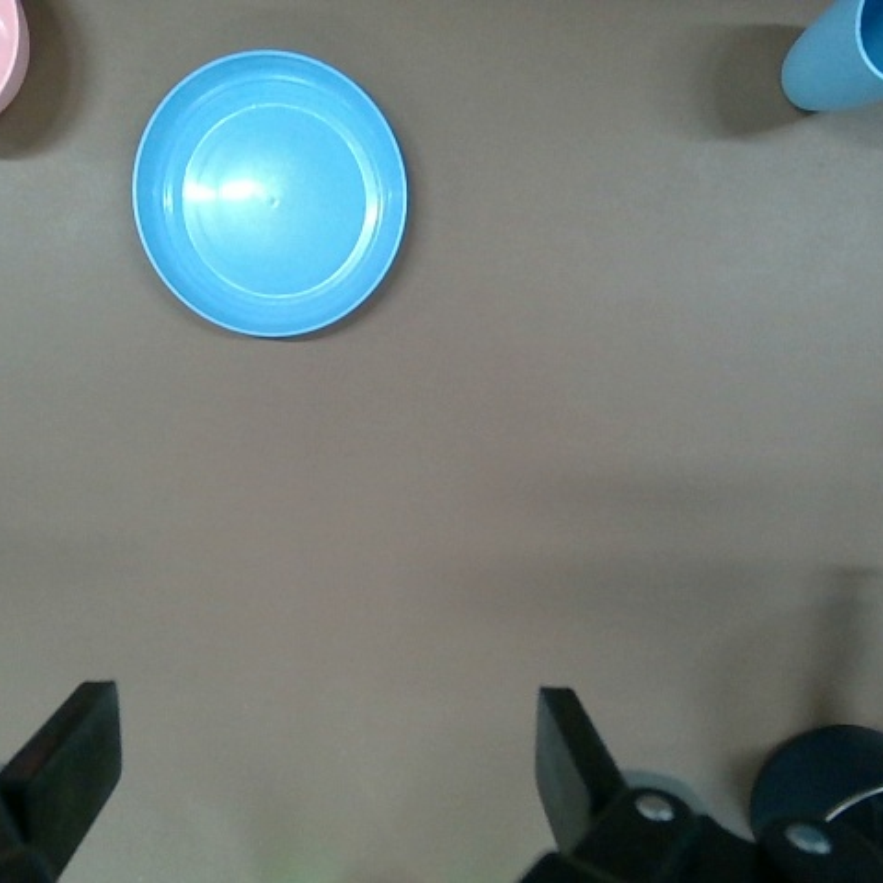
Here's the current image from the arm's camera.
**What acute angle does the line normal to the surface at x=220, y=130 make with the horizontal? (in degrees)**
81°.

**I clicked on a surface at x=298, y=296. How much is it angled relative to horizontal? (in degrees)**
14°.

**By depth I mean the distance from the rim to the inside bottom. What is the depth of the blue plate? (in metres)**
0.015 m.

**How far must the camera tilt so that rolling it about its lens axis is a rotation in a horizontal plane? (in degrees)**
12°.

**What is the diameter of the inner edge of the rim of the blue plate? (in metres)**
0.186 m.

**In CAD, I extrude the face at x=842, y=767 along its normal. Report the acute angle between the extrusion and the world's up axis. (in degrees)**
83°.

